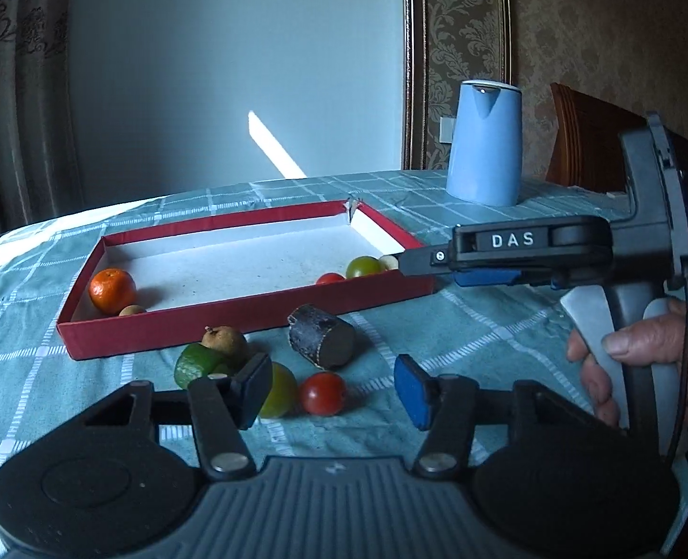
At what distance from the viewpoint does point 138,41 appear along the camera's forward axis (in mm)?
886

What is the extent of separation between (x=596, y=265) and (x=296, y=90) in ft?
3.794

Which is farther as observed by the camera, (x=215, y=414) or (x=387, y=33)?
(x=387, y=33)

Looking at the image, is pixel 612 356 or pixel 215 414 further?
pixel 612 356

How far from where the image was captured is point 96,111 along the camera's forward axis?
960 millimetres

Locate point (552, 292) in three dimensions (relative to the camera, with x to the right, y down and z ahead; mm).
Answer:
(209, 14, 313)

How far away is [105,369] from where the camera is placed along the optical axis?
0.209 m

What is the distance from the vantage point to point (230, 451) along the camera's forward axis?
2.52 inches

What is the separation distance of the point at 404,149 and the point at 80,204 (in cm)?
122.8

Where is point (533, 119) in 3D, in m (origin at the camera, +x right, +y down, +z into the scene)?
(0.754, -0.631, 1.163)

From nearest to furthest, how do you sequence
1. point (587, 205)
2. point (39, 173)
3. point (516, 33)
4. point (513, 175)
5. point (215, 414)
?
point (215, 414)
point (513, 175)
point (587, 205)
point (39, 173)
point (516, 33)

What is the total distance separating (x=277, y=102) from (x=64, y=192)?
0.863 metres

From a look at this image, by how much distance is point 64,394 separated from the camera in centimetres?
17.9

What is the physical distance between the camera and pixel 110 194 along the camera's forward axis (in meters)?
1.109

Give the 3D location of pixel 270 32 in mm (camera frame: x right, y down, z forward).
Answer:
(-244, -834, 972)

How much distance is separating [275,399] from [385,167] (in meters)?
1.168

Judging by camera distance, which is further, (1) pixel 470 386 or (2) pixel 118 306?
(2) pixel 118 306

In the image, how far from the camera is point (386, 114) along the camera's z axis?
114.2 centimetres

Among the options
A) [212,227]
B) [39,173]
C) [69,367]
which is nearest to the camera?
[69,367]

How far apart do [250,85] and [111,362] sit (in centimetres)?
110.7

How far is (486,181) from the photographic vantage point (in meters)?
0.597

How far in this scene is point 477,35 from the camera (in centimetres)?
96.3

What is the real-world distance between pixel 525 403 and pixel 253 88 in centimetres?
123.7
